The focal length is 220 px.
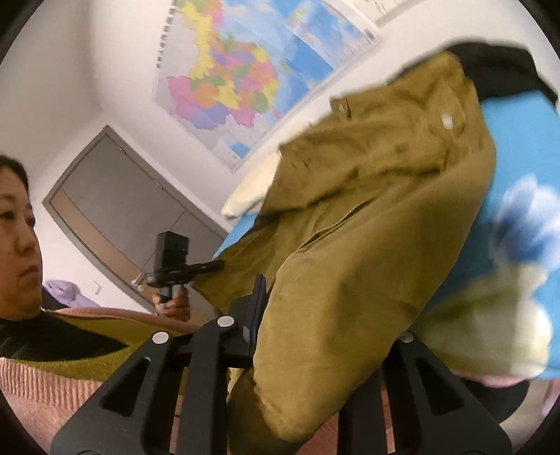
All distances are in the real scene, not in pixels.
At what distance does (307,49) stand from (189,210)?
156.2 cm

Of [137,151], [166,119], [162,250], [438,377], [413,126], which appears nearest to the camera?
[438,377]

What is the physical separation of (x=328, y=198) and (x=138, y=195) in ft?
5.599

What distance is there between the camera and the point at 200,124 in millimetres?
931

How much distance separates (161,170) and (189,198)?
1.151ft

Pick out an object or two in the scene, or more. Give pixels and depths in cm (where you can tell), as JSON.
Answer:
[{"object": "grey panelled door", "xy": [116, 207], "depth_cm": 139.1}, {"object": "large multicoloured map poster", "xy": [245, 70], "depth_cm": 57.8}, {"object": "black garment", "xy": [504, 67]}, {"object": "pink knitted sleeve", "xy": [46, 385]}]

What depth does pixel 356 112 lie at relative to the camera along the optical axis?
0.356m

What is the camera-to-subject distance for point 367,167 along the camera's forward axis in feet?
0.935

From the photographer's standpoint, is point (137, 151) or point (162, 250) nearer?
point (162, 250)

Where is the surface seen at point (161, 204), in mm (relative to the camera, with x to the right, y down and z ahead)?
(-985, -179, 1600)

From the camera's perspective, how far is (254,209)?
0.739 m

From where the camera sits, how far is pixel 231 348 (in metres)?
0.069

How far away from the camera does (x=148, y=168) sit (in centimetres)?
155.0

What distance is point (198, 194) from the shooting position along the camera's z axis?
5.519 ft

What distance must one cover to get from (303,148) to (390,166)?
0.788ft

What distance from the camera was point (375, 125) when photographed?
0.297 meters

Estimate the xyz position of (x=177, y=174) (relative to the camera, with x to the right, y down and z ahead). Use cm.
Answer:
(-82.8, -41.5, 155.9)

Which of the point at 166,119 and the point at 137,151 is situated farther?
the point at 137,151
